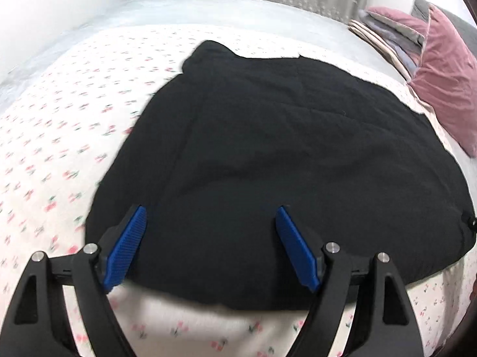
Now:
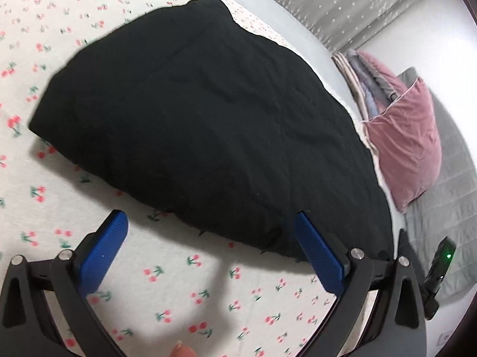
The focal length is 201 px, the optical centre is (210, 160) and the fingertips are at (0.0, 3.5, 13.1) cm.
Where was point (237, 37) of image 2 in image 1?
[241, 83]
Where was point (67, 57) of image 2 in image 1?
[96, 179]
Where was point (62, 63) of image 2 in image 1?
[93, 186]
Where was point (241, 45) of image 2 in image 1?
[247, 93]
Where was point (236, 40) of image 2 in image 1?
[240, 89]
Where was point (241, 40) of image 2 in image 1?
[246, 85]
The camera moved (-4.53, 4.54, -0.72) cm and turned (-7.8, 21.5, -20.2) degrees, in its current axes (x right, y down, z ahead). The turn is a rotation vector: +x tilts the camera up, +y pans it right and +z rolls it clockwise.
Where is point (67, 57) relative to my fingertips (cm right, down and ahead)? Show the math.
Match in image 1: (96, 179)
Lens distortion: too large to triangulate
Depth ≈ 14.8 cm
Right of the camera ≈ -15.0 cm
Down from the camera ≈ -10.8 cm
Offset = (right, down, depth) − fingertips = (-15.0, -10.8, 14.8) − (0.0, 3.5, 13.1) = (-15.0, -14.3, 1.7) cm
Between the fingers? no
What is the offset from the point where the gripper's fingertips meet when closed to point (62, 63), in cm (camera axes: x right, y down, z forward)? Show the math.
Match in image 1: (93, 186)
Lens distortion: too large to triangulate
Depth ≈ 14.3 cm
Right of the camera ≈ -15.0 cm
Down from the camera ≈ -9.9 cm
Offset = (right, down, depth) − fingertips = (-15.0, -9.9, 14.3) − (0.0, 3.5, 13.1) = (-15.0, -13.4, 1.2) cm
Between the fingers? no
